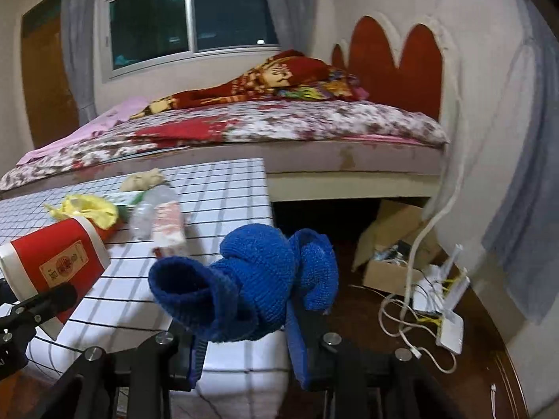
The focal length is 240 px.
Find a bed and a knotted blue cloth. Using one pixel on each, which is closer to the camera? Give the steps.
Bed: pixel (283, 130), depth ≈ 63.4 cm
Knotted blue cloth: pixel (248, 284), depth ≈ 10.2 cm
Depths: 10.2 < 63.4
Answer: knotted blue cloth
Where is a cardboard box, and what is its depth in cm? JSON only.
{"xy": [390, 240], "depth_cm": 86.1}
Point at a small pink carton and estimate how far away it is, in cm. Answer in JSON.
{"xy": [169, 229], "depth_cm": 26.9}
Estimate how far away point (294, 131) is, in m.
0.631
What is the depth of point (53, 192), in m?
0.608
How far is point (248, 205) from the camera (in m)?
0.400
